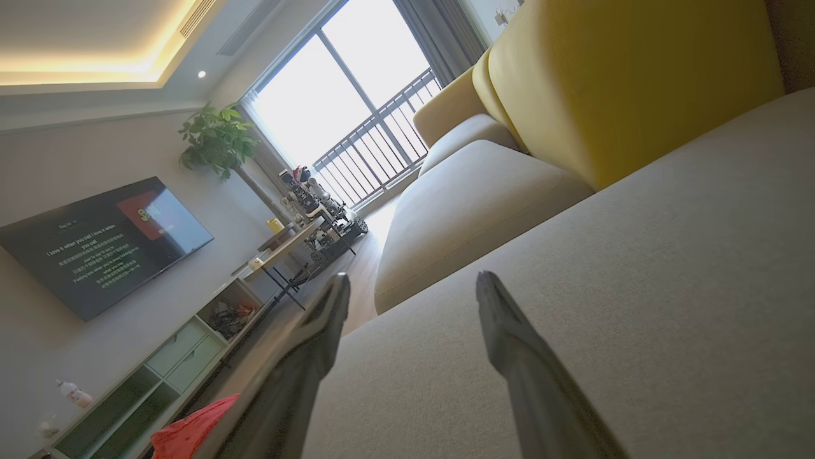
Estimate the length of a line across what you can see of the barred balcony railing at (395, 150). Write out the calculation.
Actual span ~ 73.0 cm
Opposite edges: (369, 118), (411, 169)
Span in the image = sqrt((411 - 369)**2 + (169 - 118)**2) = 66 px
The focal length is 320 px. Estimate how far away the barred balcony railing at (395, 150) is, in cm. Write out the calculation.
Depth = focal length * actual span / span in the image = 320 * 73.0 / 66 = 353.9 cm
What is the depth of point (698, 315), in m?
0.214
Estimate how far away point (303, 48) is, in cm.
326.1
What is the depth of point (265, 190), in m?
3.412
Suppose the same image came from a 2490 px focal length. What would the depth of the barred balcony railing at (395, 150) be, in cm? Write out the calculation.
Depth = focal length * actual span / span in the image = 2490 * 73.0 / 66 = 2754.1 cm
